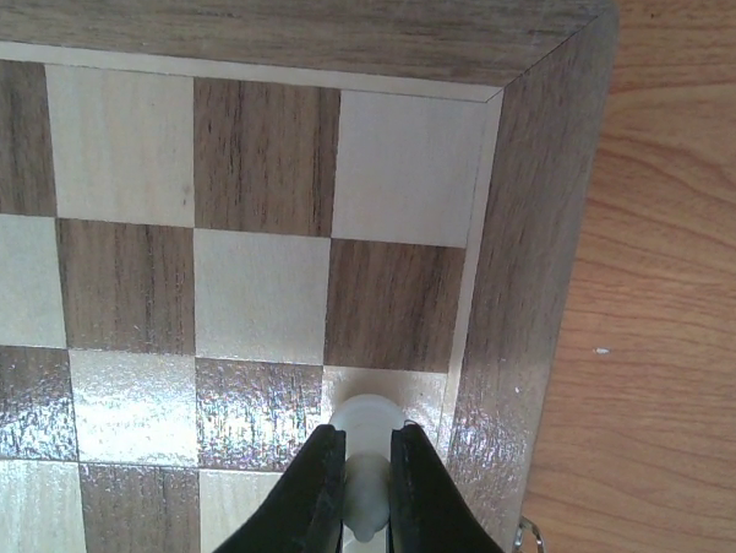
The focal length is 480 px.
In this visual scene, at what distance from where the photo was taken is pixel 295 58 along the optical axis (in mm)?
95

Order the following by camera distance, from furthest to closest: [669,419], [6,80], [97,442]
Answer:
[669,419] > [97,442] > [6,80]

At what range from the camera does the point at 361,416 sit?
4.15 inches

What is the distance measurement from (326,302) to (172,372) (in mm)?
40

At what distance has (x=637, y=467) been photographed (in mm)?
152

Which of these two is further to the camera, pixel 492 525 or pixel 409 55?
pixel 492 525

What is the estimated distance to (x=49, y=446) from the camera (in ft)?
0.381

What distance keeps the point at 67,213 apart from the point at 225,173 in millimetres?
35

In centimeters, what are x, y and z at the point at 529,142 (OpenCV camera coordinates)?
(3.4, -2.8, 10.1)

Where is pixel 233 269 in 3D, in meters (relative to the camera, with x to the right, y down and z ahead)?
(-0.030, -0.002, 0.106)

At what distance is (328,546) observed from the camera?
0.227 feet

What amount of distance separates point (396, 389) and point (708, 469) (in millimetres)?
115

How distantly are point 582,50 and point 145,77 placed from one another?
8.8 cm

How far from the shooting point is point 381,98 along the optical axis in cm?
9.8

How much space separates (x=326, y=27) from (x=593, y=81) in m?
0.055

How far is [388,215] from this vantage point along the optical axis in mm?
104

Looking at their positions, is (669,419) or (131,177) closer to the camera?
(131,177)

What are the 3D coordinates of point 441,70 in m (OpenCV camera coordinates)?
(0.015, -0.041, 0.097)

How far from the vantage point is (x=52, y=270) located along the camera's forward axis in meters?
0.105

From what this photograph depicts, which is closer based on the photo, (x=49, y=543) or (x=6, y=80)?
(x=6, y=80)

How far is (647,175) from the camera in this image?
128 millimetres

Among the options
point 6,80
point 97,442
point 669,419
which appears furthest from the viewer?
point 669,419

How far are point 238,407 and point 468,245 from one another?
6.7cm
